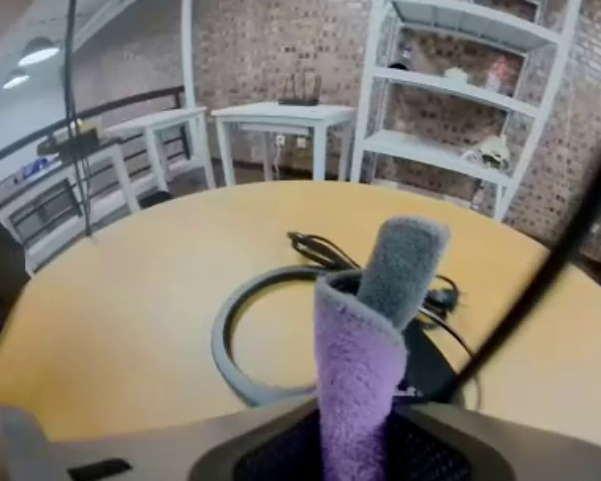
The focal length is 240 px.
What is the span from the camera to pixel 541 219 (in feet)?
4.545

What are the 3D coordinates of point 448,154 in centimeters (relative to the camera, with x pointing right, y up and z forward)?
(89.2, 57.4, 128.6)

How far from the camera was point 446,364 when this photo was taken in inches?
5.18

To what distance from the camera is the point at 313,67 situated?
6.161 feet

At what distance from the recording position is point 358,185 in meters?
0.446

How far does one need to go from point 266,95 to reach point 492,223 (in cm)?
244.4

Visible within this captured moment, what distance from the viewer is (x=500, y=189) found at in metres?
1.185

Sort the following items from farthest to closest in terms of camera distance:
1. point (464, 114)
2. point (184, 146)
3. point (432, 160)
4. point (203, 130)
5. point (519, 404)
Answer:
point (184, 146) → point (203, 130) → point (464, 114) → point (432, 160) → point (519, 404)

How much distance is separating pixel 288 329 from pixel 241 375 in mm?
56

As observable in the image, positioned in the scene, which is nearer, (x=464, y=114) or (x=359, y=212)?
(x=359, y=212)

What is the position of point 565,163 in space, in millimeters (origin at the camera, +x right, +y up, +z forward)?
(1941, 694, 1110)

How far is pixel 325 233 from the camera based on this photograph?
0.311m

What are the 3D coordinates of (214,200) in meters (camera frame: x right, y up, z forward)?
(-0.141, 0.066, 0.394)

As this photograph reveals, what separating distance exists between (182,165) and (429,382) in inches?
132.15

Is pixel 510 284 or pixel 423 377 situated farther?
pixel 510 284

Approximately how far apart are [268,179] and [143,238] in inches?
82.12

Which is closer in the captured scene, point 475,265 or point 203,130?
point 475,265

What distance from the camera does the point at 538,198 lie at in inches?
53.02

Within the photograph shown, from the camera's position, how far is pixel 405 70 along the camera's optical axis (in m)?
1.114

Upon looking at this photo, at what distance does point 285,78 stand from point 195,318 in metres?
2.421

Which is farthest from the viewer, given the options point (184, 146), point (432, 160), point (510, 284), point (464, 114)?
point (184, 146)

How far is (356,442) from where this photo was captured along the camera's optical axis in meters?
0.067

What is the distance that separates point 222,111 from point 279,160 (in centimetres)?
100.6
